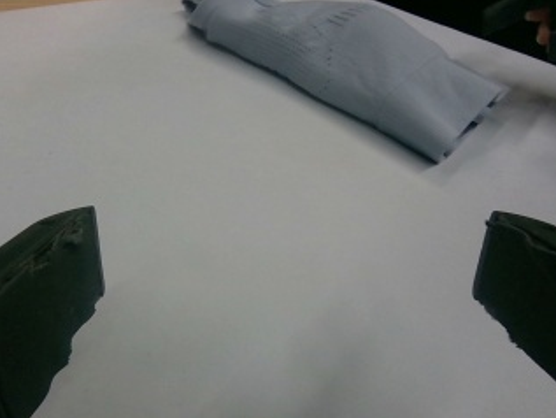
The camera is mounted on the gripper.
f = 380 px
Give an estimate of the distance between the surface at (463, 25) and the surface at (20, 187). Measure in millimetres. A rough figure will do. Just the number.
672
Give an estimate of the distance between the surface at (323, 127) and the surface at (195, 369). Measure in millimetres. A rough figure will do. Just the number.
206
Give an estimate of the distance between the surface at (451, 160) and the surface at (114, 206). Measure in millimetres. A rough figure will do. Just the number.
239
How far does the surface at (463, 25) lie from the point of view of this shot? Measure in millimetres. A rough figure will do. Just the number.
623
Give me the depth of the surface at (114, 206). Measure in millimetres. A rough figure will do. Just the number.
195
